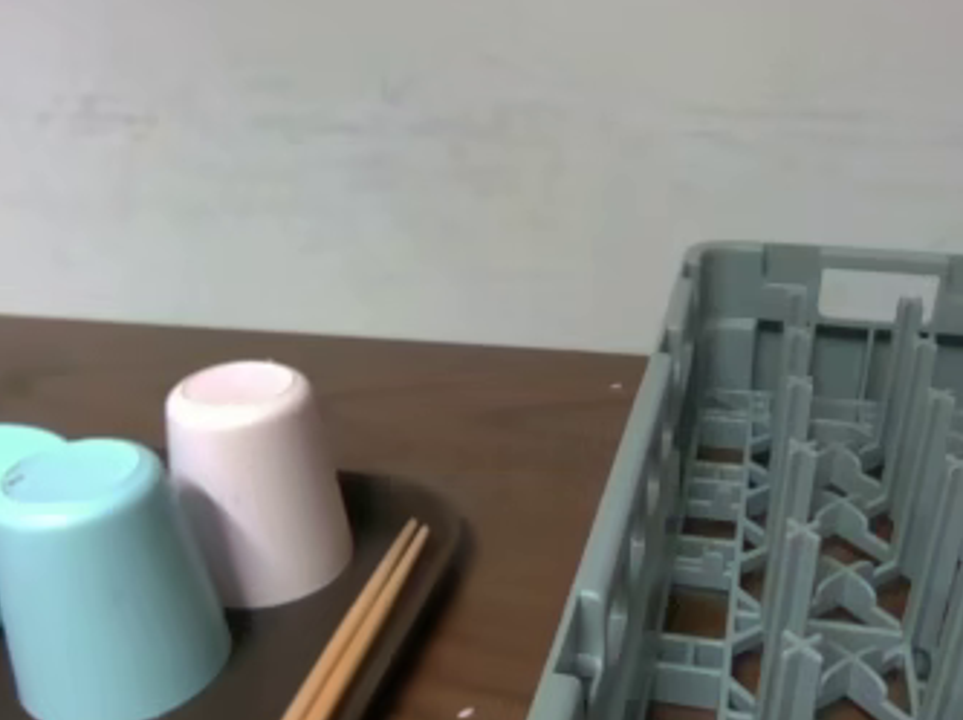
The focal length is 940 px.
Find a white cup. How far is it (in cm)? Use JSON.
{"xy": [250, 455], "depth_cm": 35.7}
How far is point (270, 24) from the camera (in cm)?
56.1
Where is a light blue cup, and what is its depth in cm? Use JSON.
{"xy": [117, 628], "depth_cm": 31.2}
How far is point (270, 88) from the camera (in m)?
0.580
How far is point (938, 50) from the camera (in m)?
0.505
